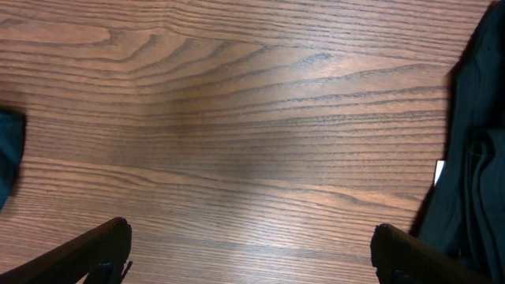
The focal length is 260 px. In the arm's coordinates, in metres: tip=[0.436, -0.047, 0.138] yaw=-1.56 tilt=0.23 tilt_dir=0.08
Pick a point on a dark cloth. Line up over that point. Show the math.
Dark cloth: at (461, 231)
Spot straight below the gripper: (254, 144)
Gap right in the image ≈ 0.203 m
Gap up in the image ≈ -0.084 m
Image right, in the arm's axes = (cos(yaw), sin(yaw)) = (cos(-1.56), sin(-1.56)) = (0.011, -1.000)
Image up, in the arm's axes = (-sin(yaw), cos(yaw)) = (1.000, 0.011)
Move = gap right * image right + gap up * image up = 0.203 * (0.011, -1.000) + (-0.084) * (1.000, 0.011) = (-0.082, -0.204) m
New position = tip + move = (0.436, -0.047) + (-0.082, -0.204) = (0.354, -0.251) m
Distance to move = sqrt((-0.082)^2 + (-0.204)^2) = 0.220 m
Lined up already (within 0.02 m)? 0.220 >= 0.02, so no
